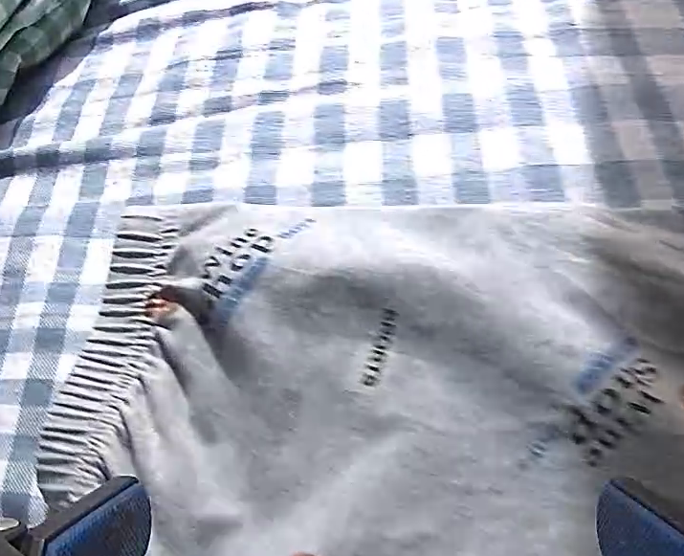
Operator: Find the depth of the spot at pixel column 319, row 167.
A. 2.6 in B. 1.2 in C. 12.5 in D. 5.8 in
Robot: C
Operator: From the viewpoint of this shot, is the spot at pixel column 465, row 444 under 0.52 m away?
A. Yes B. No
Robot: A
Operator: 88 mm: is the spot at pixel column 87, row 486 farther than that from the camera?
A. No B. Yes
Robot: B
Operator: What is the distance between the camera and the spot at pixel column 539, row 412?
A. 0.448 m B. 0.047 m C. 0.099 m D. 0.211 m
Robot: D
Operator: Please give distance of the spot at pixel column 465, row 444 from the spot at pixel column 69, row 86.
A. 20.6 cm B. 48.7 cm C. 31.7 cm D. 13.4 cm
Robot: C
